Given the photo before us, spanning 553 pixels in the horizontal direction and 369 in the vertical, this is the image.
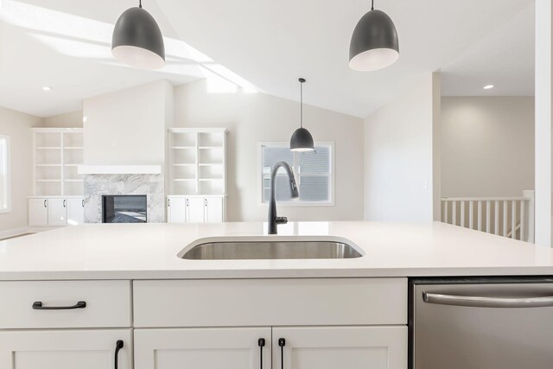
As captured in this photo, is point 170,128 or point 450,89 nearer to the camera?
point 450,89

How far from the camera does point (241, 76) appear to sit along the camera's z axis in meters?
5.00

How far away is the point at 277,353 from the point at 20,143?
781 cm

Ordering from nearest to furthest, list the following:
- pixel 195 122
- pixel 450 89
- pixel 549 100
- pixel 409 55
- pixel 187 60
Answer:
1. pixel 549 100
2. pixel 409 55
3. pixel 450 89
4. pixel 187 60
5. pixel 195 122

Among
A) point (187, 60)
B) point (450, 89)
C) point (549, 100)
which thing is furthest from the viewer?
point (187, 60)

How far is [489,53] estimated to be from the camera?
2.71m

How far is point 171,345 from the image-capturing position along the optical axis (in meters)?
0.85

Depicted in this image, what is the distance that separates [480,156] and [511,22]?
265cm

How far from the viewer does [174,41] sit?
14.4ft

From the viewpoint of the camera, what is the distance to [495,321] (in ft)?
2.78

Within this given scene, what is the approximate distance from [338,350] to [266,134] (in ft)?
17.6

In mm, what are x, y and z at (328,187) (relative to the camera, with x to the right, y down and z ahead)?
(1203, 80, 5996)

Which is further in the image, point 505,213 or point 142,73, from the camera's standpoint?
point 142,73

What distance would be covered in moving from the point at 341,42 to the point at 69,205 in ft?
22.0

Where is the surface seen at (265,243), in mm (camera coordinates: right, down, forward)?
(-58, 318, 1409)

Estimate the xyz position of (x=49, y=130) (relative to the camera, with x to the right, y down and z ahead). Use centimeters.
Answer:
(-537, -127, 617)

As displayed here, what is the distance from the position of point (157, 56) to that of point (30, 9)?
3550 millimetres

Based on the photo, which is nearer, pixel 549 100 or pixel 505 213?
pixel 549 100

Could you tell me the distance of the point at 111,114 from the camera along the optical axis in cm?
558

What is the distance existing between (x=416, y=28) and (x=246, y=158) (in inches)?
161

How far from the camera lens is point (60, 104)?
5941mm

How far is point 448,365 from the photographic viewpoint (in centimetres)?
85

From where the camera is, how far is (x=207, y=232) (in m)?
1.50
